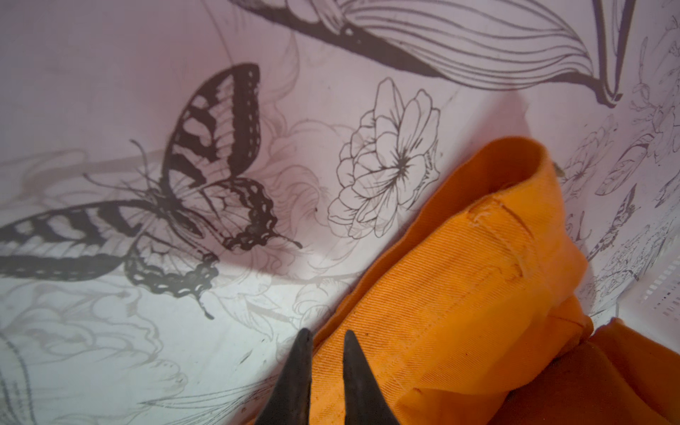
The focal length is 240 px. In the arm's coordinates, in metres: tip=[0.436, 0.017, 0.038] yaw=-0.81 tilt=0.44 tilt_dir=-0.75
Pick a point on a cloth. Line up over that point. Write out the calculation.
Cloth: at (459, 294)
Going straight down, the gripper lands at: (308, 300)
Gap right in the image ≈ 0.077 m
Gap up in the image ≈ -0.007 m (measured in the arm's xy plane; from this camera angle, the point appears above the landing spot)
Image right, in the arm's axes = (cos(yaw), sin(yaw)) = (cos(-0.81), sin(-0.81)) = (0.689, -0.724)
Image up, in the arm's axes = (-sin(yaw), cos(yaw)) = (0.724, 0.689)
Move = gap right · image right + gap up · image up = 0.077 · (0.689, -0.724) + (-0.007) · (0.724, 0.689) = (0.048, -0.061) m
Goal = tip + move = (0.436, 0.017) + (0.048, -0.061) = (0.484, -0.044) m
Distance to move = √(0.048² + (-0.061)²) = 0.078 m
Lined up before the move (within 0.02 m)? 0.078 ≥ 0.02, so no
